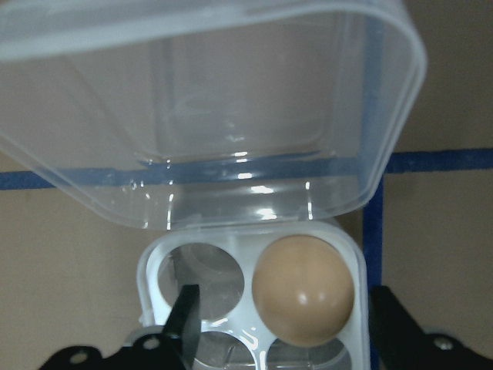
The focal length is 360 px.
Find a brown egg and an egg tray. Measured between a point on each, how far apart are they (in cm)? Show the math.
Brown egg: pixel (302, 284), depth ~ 12.6 cm
Egg tray: pixel (243, 242), depth ~ 14.8 cm
Gap across the image ~ 2.4 cm
Depth gap = 14.8 - 12.6 = 2.2 cm
Straight-line distance = sqrt(gap across the image**2 + depth gap**2) = sqrt(2.4**2 + 2.2**2) = 3.3 cm
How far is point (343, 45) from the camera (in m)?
0.164
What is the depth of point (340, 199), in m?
0.180
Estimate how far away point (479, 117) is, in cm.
16.6
